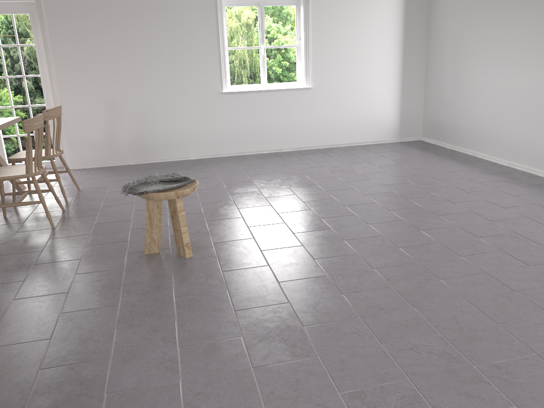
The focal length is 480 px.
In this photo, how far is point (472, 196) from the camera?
4.30 meters

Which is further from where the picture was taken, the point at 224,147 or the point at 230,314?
the point at 224,147

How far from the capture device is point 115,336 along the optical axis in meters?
2.34

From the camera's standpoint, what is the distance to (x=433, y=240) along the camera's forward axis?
11.0ft

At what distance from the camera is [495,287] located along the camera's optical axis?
2663 millimetres

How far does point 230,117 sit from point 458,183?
306cm

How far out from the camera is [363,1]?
633cm

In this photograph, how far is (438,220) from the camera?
12.3ft

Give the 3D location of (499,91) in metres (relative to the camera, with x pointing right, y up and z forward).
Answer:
(2.57, 1.27, 5.37)

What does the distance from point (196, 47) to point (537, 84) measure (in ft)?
12.8

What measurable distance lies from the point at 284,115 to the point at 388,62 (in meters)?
1.64

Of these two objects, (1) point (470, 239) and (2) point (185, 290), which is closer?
(2) point (185, 290)

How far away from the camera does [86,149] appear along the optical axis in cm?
606

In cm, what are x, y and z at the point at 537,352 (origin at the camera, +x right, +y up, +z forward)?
(117, -65, 209)

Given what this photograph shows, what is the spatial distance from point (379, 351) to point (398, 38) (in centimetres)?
548

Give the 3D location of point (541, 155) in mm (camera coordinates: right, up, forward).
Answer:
(2754, 497, 4870)

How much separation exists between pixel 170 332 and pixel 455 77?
5.26 metres

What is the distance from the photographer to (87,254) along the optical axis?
336cm

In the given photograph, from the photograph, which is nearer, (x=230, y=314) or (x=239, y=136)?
(x=230, y=314)

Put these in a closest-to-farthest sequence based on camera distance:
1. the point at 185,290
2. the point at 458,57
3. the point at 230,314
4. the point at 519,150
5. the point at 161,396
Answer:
the point at 161,396
the point at 230,314
the point at 185,290
the point at 519,150
the point at 458,57

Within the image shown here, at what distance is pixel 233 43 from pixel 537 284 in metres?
4.88

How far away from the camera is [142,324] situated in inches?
96.0

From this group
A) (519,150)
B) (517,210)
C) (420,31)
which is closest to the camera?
(517,210)
